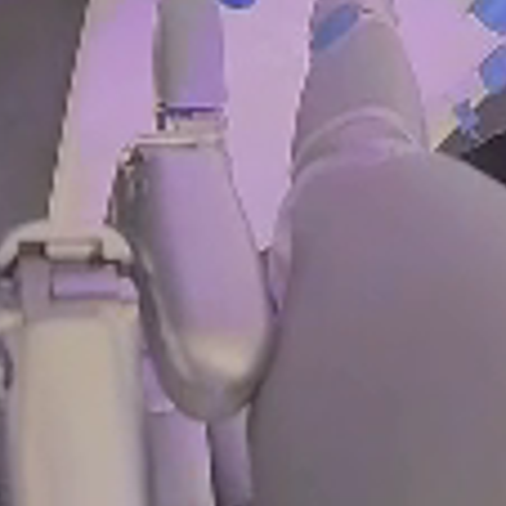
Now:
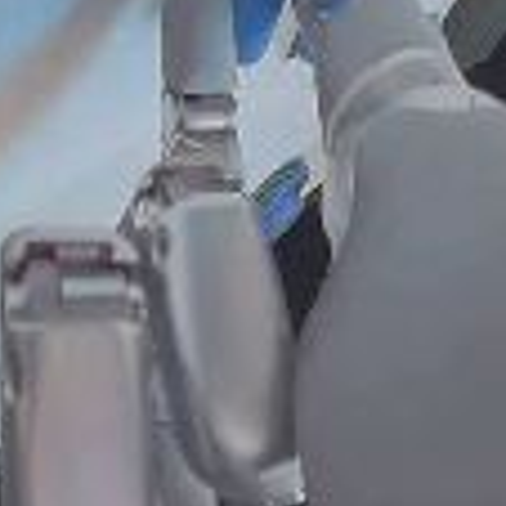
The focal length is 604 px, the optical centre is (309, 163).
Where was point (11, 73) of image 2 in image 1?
out of view
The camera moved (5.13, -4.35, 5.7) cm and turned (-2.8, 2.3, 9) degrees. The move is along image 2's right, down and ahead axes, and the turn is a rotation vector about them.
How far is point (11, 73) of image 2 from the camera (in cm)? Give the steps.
In image 1: out of view, so can't triangulate
Depth ≈ 11.9 cm
